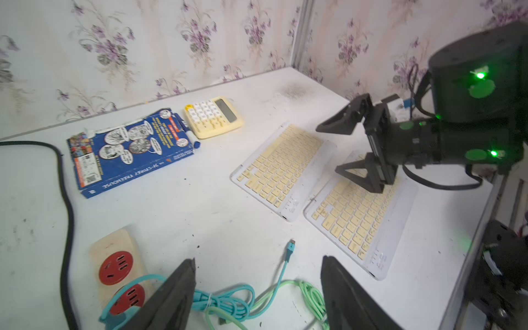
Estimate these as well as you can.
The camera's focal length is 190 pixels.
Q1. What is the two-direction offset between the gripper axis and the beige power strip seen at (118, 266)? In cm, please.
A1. left: 17.9, then down: 12.6

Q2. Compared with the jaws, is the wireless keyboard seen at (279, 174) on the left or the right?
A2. right

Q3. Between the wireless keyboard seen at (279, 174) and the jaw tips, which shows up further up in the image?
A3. the wireless keyboard seen at (279, 174)

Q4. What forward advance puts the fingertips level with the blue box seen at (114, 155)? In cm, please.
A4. 25.3

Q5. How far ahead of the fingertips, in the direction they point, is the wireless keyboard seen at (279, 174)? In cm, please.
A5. 27.1

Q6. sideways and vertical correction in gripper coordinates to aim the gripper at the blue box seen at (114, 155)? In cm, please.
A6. left: 27.4, then down: 5.6

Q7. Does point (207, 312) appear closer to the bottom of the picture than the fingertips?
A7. yes

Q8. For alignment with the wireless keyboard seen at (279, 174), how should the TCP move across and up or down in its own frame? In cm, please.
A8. right: 3.9, then down: 10.7

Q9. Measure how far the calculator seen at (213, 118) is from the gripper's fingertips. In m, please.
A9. 0.405

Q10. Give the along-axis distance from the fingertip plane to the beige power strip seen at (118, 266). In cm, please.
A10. 9.0

